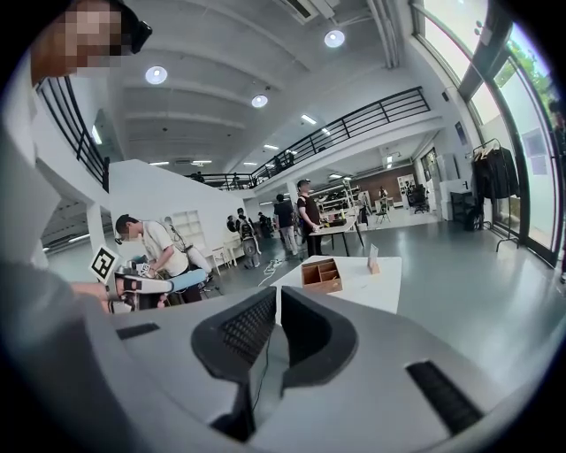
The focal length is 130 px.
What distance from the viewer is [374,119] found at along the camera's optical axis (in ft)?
9.115

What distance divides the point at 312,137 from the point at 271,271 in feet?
15.438

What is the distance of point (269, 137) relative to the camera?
5499 millimetres

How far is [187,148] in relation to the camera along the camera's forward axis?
16.705 feet

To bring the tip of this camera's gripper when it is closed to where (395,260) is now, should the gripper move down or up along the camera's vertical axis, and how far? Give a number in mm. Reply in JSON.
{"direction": "down", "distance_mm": 166}

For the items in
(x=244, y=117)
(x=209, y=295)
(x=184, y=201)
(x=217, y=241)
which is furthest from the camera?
(x=244, y=117)

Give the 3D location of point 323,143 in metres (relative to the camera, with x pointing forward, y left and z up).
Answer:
(4.195, -1.442, 2.843)

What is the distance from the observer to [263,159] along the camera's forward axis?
20.775 feet

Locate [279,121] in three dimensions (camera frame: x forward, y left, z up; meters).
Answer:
(4.975, 0.105, 4.461)

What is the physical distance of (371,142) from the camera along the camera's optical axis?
296.2 centimetres

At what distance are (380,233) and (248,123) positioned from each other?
6549 mm

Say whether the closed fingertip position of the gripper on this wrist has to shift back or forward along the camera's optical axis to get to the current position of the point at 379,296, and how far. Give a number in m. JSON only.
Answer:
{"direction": "forward", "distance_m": 0.348}

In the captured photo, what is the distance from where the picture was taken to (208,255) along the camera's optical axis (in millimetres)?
3364

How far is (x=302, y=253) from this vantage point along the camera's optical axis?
3.460 m

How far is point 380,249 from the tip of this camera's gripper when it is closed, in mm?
3035

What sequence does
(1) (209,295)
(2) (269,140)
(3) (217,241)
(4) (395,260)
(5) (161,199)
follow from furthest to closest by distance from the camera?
(2) (269,140)
(3) (217,241)
(5) (161,199)
(1) (209,295)
(4) (395,260)

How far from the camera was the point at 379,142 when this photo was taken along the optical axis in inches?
110.81

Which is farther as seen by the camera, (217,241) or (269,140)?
(269,140)

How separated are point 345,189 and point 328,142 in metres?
1.628

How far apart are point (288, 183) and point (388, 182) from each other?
4.301m

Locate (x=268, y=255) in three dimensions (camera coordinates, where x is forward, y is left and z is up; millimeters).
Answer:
(4075, 432, -960)

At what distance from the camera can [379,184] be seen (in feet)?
16.180

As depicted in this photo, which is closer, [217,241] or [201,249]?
[201,249]

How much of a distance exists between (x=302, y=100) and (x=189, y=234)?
6162 millimetres

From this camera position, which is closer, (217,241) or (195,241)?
(195,241)

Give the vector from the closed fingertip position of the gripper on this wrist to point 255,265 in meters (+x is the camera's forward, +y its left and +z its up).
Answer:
(3.323, 0.715, -1.051)

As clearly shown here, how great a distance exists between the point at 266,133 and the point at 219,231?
186.77 inches
